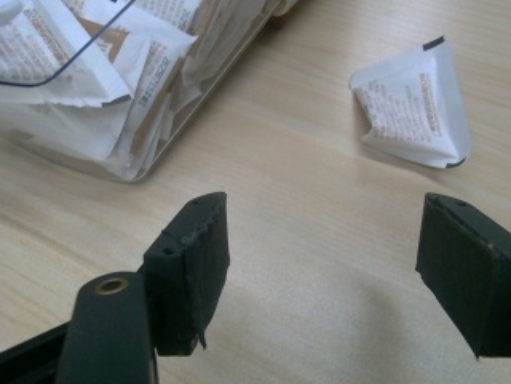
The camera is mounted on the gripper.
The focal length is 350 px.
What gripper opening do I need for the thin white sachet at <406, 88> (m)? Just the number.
0.042

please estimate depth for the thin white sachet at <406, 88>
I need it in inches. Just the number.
6.5

